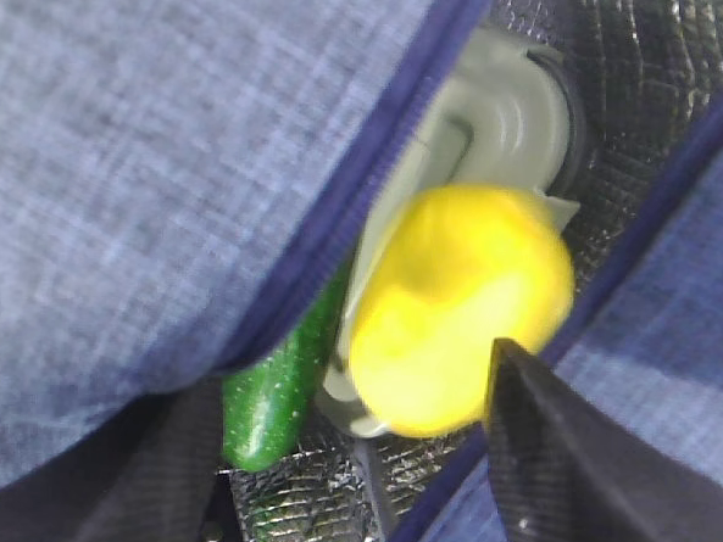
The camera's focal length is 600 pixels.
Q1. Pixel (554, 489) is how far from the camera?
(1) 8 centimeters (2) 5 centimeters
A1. 1

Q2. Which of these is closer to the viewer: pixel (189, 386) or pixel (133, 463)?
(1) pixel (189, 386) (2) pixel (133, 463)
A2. 2

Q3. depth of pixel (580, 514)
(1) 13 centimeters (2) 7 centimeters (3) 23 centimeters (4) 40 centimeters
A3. 2

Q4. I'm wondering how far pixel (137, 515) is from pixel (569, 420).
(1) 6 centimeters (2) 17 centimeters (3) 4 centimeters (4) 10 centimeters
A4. 1

